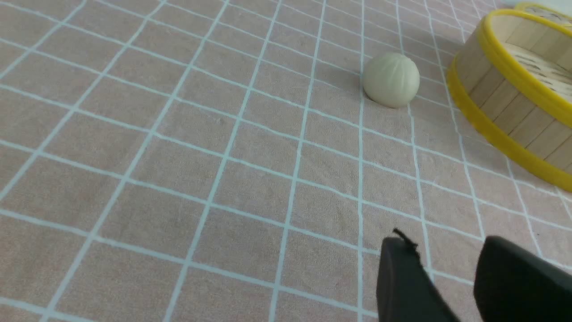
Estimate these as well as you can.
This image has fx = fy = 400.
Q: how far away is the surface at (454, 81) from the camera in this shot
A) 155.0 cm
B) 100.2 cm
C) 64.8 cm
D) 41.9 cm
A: D
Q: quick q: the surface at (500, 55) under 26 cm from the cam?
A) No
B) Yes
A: A
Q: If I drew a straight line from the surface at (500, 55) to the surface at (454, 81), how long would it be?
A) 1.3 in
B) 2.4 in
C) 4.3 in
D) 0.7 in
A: B
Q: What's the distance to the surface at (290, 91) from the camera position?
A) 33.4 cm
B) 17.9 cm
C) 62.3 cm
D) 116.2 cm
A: A
